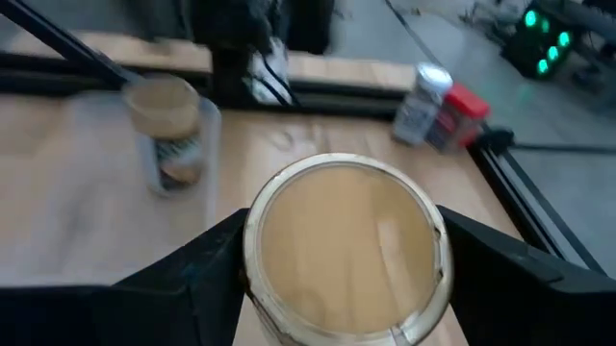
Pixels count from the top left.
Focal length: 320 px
Query: What is the distance between the camera and the round lid at (345, 239)?
Result: Approximately 3.5 inches.
